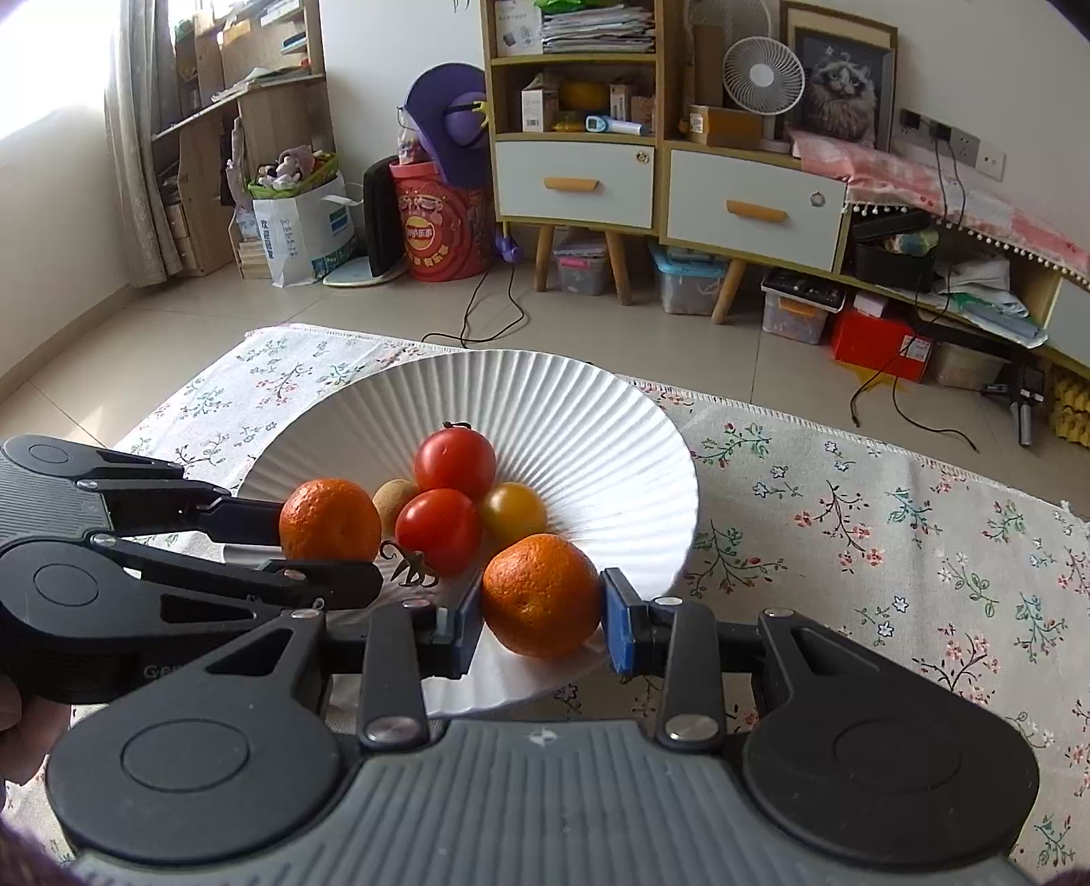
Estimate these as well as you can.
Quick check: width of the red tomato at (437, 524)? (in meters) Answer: It's about 0.034 meters across.
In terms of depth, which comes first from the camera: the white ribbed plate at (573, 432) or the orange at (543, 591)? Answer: the orange
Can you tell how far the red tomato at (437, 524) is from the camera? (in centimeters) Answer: Depth: 19.6 centimeters.
